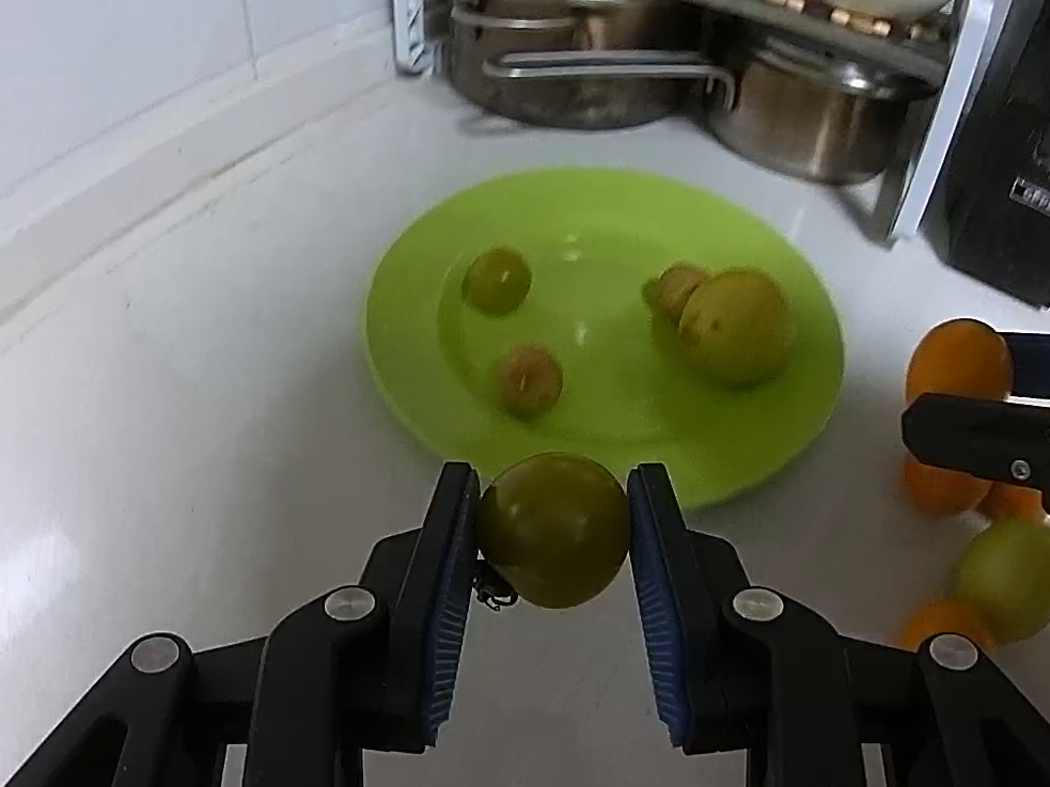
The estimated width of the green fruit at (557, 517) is 0.026 m.
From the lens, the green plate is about 0.357 m away.
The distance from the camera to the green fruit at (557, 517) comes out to 0.107 m.
